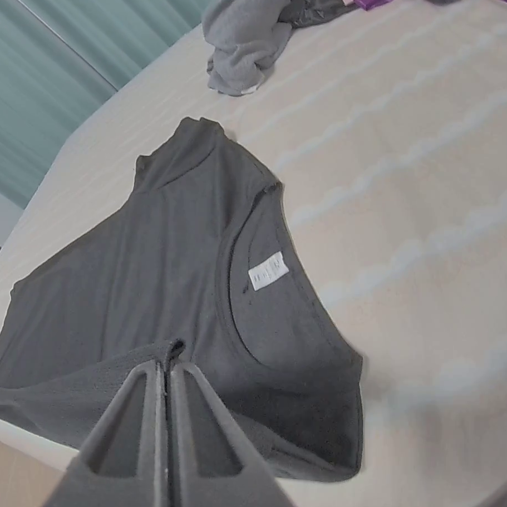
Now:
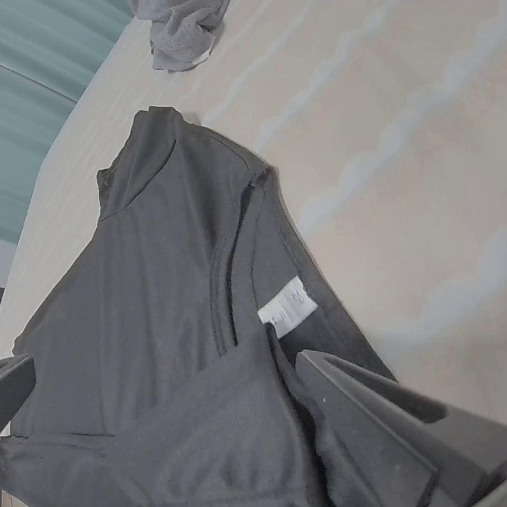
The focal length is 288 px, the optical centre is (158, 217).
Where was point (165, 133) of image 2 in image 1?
[207, 140]
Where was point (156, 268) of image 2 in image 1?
[177, 236]
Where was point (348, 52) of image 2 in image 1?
[354, 120]
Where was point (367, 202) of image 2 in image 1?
[334, 216]
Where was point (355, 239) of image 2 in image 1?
[322, 235]
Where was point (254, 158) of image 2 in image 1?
[270, 174]
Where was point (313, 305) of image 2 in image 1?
[286, 270]
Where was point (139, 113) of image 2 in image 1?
[187, 119]
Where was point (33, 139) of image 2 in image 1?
[65, 112]
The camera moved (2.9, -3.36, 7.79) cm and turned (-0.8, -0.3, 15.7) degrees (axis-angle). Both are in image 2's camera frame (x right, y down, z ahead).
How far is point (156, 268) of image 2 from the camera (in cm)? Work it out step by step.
Match in image 1: (177, 236)
Lens distortion: small
Without the rotation = (177, 236) rotated by (0.8, 0.3, -15.7) degrees = (182, 226)
Shift in y = 226 − 268 = -42 px
Pixels from centre = 226 − 217 = 9 px
Depth = (focal length × move down − pixels from centre × move ahead) / shift = (288 × (-3.36) − 9 × 7.79) / (-42) = (-967.68 − 70.11) / (-42) = -1037.79 / (-42) = 24.7 cm
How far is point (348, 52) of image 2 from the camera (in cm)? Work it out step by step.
Match in image 1: (354, 120)
Lens distortion: too large to triangulate
Depth ≈ 15.4 cm
